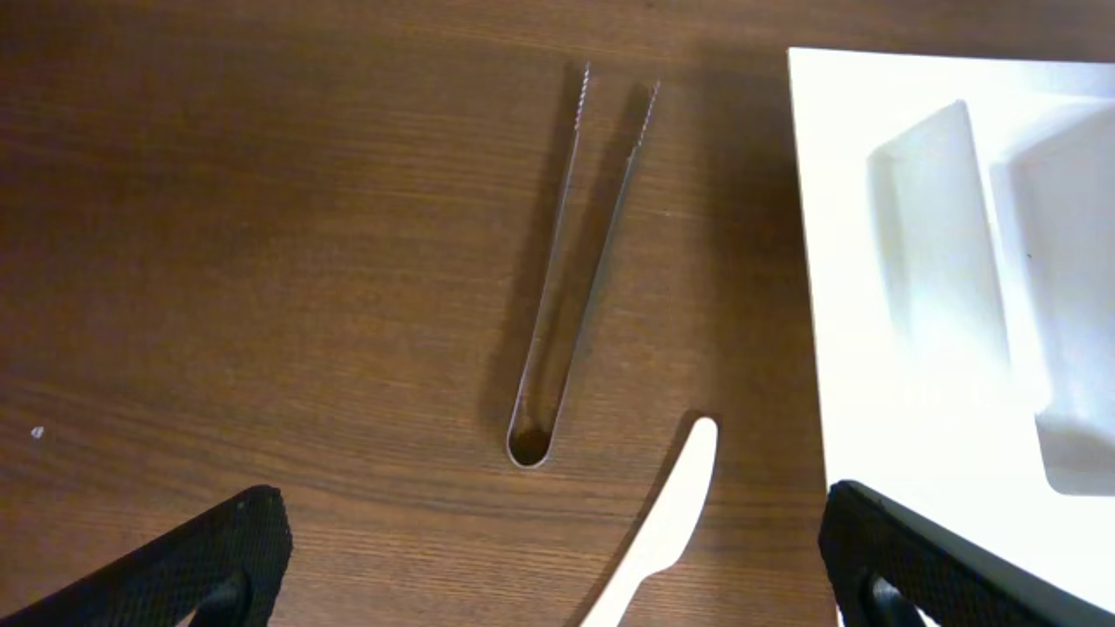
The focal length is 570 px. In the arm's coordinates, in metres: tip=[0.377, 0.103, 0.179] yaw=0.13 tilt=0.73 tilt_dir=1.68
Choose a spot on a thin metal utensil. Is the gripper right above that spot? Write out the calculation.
Thin metal utensil: at (528, 444)
Going straight down, the gripper lands at: (547, 487)
Error right in the image: about -0.009 m
Error up in the image: about 0.020 m
Image right, in the arm's axes = (cos(yaw), sin(yaw)) = (cos(0.13), sin(0.13)) = (0.992, 0.130)
Image up, in the arm's axes = (-sin(yaw), cos(yaw)) = (-0.130, 0.992)
Move = error right * image right + error up * image up = -0.009 * (0.992, 0.130) + 0.020 * (-0.130, 0.992) = (-0.012, 0.019) m
New position = tip + move = (0.377, 0.103) + (-0.012, 0.019) = (0.365, 0.122) m
Length of the move = sqrt((-0.012)^2 + 0.019^2) = 0.022 m
Lined up (within 0.02 m)? 0.022 >= 0.02, so no
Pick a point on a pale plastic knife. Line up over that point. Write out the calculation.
Pale plastic knife: at (668, 528)
Going straight down, the gripper lands at: (547, 487)
Error right in the image: about 0.059 m
Error up in the image: about -0.018 m
Image right, in the arm's axes = (cos(yaw), sin(yaw)) = (cos(0.13), sin(0.13)) = (0.992, 0.130)
Image up, in the arm's axes = (-sin(yaw), cos(yaw)) = (-0.130, 0.992)
Move = error right * image right + error up * image up = 0.059 * (0.992, 0.130) + (-0.018) * (-0.130, 0.992) = (0.061, -0.010) m
New position = tip + move = (0.377, 0.103) + (0.061, -0.010) = (0.438, 0.093) m
Length of the move = sqrt(0.061^2 + (-0.010)^2) = 0.062 m
Lined up before moving (within 0.02 m)? 0.062 >= 0.02, so no
